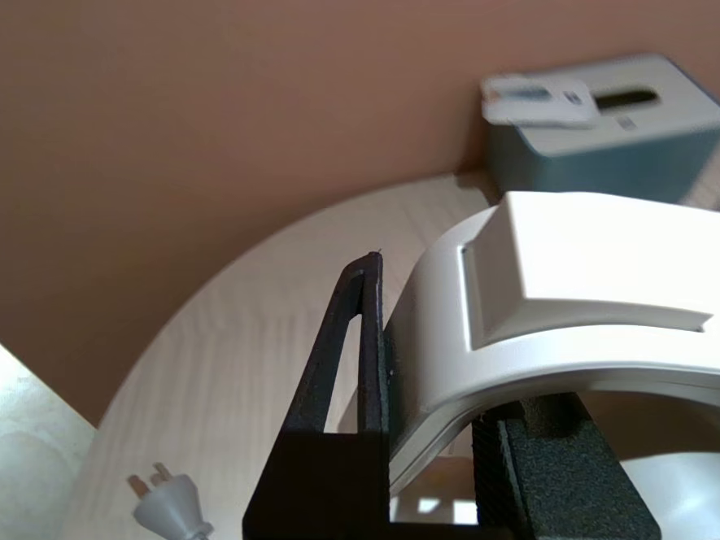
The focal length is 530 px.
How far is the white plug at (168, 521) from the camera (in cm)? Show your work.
Actual size: about 3.4 cm
Opposite edges: (148, 530), (201, 508)
Apparent size = sqrt((201 - 148)^2 + (530 - 508)^2) = 57 px
Depth = focal length * actual size / apparent size = 530 * 3.4 / 57 = 31.6 cm
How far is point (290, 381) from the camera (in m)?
0.395
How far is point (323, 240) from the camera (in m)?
0.488
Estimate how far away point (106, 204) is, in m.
0.464
